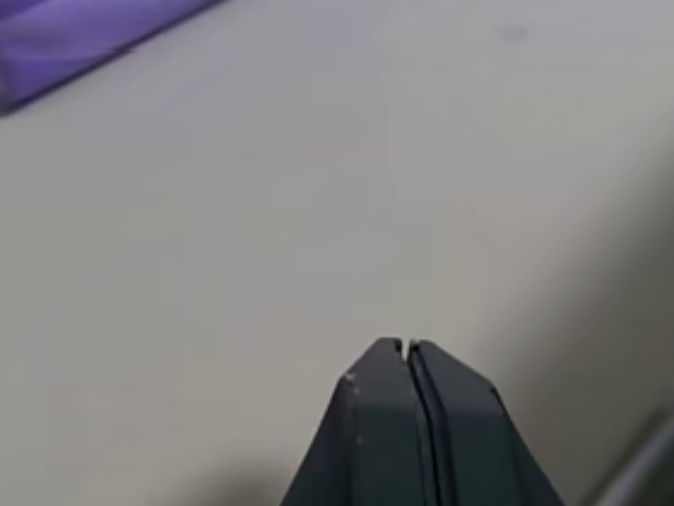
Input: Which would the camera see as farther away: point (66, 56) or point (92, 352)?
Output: Point (66, 56).
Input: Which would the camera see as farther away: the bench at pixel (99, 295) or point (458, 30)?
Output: Point (458, 30).
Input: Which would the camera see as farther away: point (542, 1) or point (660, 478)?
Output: Point (542, 1).
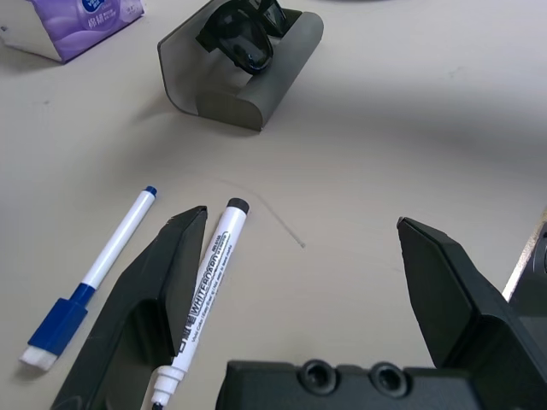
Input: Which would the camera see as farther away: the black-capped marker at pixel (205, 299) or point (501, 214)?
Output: Point (501, 214).
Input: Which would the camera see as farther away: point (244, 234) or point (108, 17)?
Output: Point (108, 17).
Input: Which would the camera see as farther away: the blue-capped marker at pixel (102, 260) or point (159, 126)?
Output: Point (159, 126).
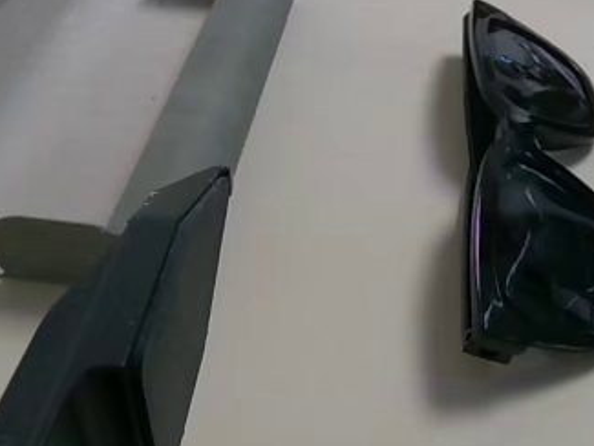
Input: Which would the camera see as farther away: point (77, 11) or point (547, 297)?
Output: Point (77, 11).
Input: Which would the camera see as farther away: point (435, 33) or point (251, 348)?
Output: Point (435, 33).
